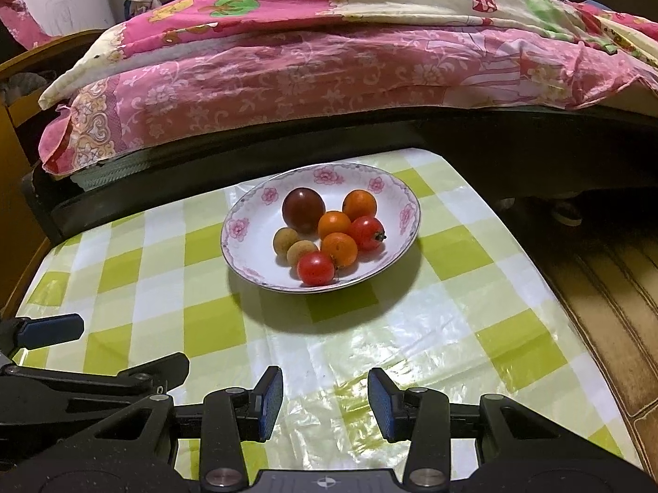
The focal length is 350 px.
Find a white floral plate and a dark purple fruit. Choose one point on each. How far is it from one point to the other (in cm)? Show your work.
White floral plate: pixel (400, 241), depth ≈ 28.7 cm
Dark purple fruit: pixel (303, 209), depth ≈ 31.1 cm
Offset across the image ≈ 9.0 cm
Depth offset = 31.1 - 28.7 = 2.4 cm
Distance = sqrt(offset across the image^2 + depth offset^2) = sqrt(9.0^2 + 2.4^2) = 9.3 cm
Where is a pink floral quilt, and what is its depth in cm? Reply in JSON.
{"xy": [350, 64], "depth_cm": 34.1}
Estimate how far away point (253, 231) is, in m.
0.33
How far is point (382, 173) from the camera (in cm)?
33.6
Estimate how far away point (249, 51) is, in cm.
32.9
